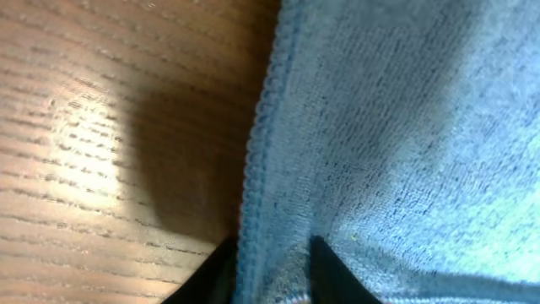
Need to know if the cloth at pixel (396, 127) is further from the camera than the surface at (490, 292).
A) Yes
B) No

B) No

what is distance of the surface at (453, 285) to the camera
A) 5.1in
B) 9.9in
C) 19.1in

A) 5.1in

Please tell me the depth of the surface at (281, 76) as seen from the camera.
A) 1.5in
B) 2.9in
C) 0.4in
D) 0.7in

B) 2.9in

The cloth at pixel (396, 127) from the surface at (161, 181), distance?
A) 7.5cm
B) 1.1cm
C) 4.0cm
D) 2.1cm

A) 7.5cm

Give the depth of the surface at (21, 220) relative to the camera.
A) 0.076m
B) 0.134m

A) 0.076m

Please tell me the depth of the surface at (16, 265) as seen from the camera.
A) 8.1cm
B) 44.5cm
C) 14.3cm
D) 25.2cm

A) 8.1cm

